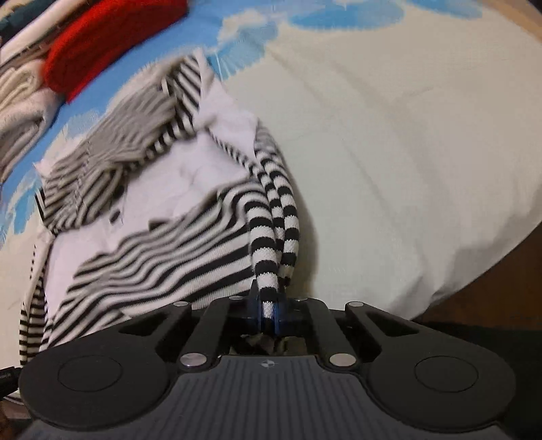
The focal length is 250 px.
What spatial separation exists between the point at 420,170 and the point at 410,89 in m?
0.12

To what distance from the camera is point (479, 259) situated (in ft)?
0.49

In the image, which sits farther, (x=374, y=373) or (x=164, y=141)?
(x=164, y=141)

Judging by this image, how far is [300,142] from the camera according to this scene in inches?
9.42

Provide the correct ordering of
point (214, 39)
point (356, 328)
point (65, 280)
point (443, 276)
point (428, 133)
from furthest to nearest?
point (214, 39)
point (65, 280)
point (428, 133)
point (443, 276)
point (356, 328)

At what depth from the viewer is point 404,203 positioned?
0.18 m

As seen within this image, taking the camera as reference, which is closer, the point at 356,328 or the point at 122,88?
the point at 356,328

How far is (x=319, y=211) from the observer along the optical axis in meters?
0.20

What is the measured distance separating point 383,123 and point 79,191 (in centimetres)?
37.8

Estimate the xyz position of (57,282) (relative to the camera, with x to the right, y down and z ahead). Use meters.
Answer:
(-0.316, 0.083, 0.274)

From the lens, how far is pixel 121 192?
284 millimetres

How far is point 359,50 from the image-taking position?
28.6cm

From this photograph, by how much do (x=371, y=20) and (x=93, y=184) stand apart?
52.7 cm

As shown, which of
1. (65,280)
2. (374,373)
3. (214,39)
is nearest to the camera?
(374,373)

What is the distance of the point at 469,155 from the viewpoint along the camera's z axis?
0.600 feet

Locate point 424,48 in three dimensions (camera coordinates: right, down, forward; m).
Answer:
(0.237, -0.273, 0.260)

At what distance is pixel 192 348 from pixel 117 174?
0.916ft

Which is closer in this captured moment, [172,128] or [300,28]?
[172,128]

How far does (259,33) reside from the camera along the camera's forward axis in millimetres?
383

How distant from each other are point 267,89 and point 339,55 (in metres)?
0.12

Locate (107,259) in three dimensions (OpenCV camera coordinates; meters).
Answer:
(-0.181, 0.036, 0.242)

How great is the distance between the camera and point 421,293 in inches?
6.07

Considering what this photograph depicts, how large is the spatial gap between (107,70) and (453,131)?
97.6 cm
